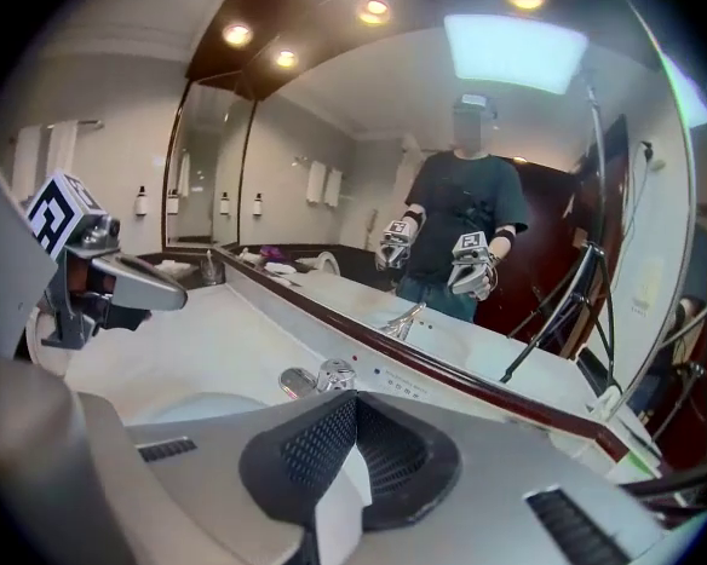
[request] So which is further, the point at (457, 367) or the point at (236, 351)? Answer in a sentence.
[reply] From the camera's viewpoint, the farther of the point at (457, 367) and the point at (236, 351) is the point at (236, 351).
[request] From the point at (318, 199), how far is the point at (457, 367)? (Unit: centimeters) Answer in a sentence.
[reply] Taking depth into account, the point at (318, 199) and the point at (457, 367) are 173.3 centimeters apart.
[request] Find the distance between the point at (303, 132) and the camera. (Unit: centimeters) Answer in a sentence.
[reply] The distance between the lens and the point at (303, 132) is 134.2 centimeters.
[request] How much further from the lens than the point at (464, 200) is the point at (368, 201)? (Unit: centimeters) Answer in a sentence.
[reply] The point at (368, 201) sits deeper in the scene than the point at (464, 200), by 117.7 centimeters.
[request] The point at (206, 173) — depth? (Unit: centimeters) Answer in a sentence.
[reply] Looking through the camera, the point at (206, 173) is about 100.4 centimeters away.
